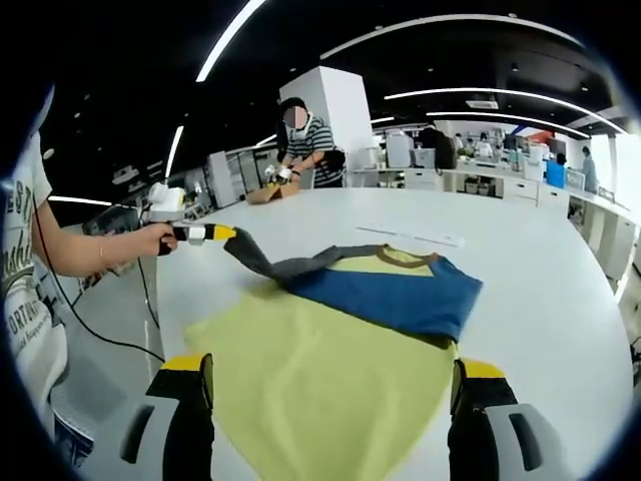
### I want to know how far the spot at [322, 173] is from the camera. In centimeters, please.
That's 158.0 centimetres.

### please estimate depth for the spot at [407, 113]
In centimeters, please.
461.4 centimetres.

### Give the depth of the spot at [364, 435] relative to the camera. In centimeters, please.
Roughly 13.9 centimetres from the viewpoint.

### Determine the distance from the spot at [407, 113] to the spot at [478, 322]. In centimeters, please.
Approximately 638.5 centimetres.

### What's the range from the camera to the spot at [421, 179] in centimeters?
Roughly 210.7 centimetres.

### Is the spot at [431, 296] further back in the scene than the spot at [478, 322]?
Yes.

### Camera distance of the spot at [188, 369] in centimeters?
7.8 centimetres, roughly.

